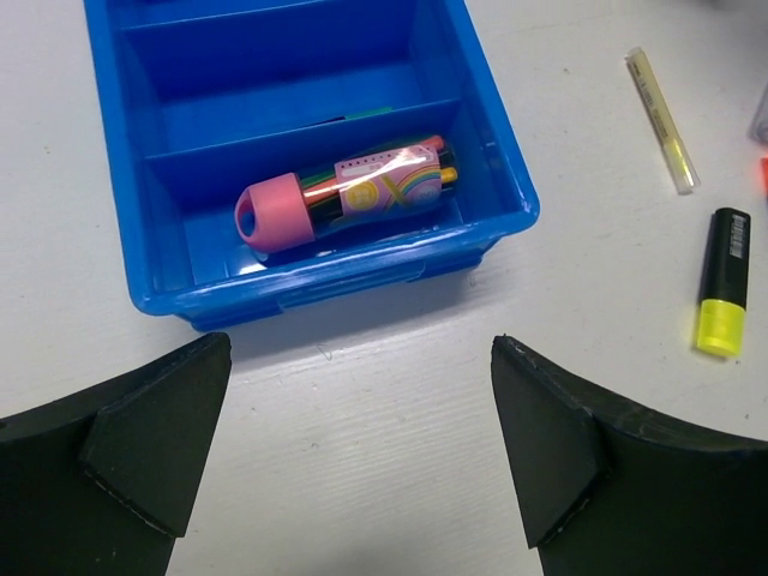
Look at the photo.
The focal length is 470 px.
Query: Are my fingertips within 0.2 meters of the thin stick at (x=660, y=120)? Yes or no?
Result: No
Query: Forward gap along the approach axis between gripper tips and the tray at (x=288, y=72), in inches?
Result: 9.6 inches
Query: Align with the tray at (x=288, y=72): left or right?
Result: Left
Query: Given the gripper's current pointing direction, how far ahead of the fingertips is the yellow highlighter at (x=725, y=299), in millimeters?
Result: 111 millimeters
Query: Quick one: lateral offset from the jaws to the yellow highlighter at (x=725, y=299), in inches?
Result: 9.3 inches right
